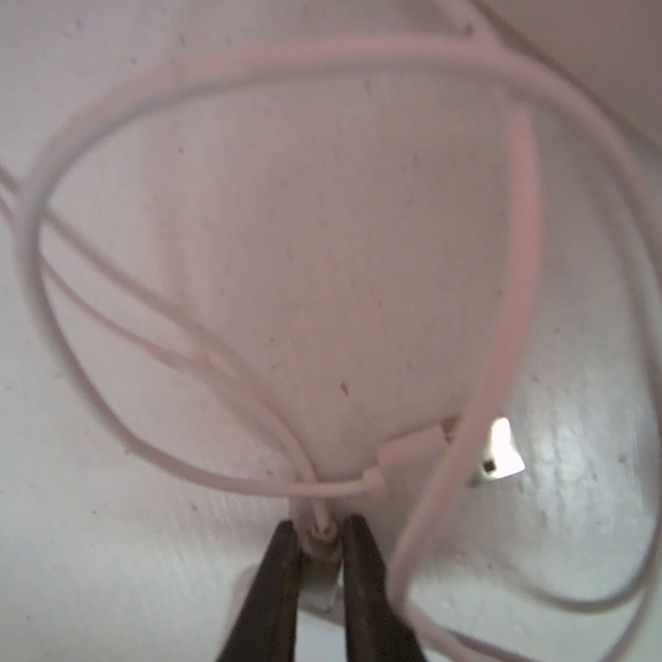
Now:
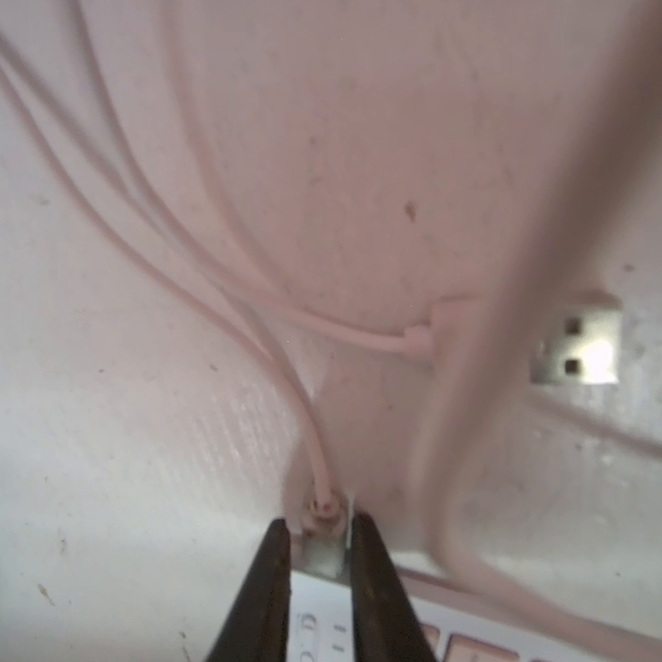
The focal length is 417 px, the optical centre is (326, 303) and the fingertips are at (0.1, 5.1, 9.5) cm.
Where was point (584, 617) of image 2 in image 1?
out of view
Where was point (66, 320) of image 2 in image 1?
[65, 469]
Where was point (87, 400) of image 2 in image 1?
[78, 538]
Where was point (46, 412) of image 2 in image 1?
[37, 551]
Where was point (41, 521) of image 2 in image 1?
out of view
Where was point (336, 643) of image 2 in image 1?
out of view
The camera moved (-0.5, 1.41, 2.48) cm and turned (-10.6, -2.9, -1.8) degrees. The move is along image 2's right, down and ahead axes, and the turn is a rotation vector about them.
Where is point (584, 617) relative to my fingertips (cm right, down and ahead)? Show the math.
Match in image 1: out of view, so can't triangulate
Estimated depth ≈ 8.8 cm
Right of the camera ≈ 5.5 cm
Down from the camera ≈ 6.2 cm
From the fingertips = (right, down, depth) - fingertips = (5.5, 6.2, 8.8) - (0.1, 5.1, 9.5) = (5.4, 1.1, -0.7) cm
Is that point where the fingertips would close? no
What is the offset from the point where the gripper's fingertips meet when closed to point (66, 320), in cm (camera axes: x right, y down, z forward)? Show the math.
Match in image 1: (65, 469)
Lens distortion: small, but non-square pixels can throw off triangulation
Estimated depth ≈ 9.4 cm
Right of the camera = (x - centre x) × depth / focal length = (66 - 326) × 9.4 / 417 = -5.9 cm
Down from the camera = (y - centre y) × depth / focal length = (320 - 303) × 9.4 / 417 = 0.4 cm
From the fingertips = (right, down, depth) - fingertips = (-5.9, 0.4, 9.4) - (0.1, 5.1, 9.5) = (-6.0, -4.7, -0.1) cm
Is that point where the fingertips would close? no
